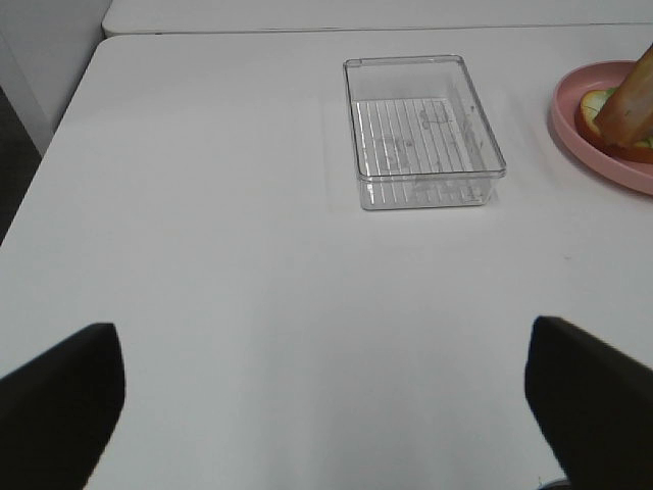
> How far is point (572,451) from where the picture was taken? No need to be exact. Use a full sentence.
The distance from the camera to point (572,451) comes out to 10 centimeters.
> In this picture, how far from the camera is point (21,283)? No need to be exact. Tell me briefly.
Looking through the camera, point (21,283) is about 43 centimeters away.
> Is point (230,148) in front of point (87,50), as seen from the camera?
yes
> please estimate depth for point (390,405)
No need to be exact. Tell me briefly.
The range from the camera to point (390,405) is 36 centimeters.
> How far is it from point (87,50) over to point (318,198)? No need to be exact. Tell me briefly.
As the crow flies, point (87,50) to point (318,198) is 40 centimeters.
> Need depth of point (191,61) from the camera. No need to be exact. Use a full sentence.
From where the picture was taken, point (191,61) is about 65 centimeters away.
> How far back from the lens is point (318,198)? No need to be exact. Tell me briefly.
The camera is separated from point (318,198) by 49 centimeters.
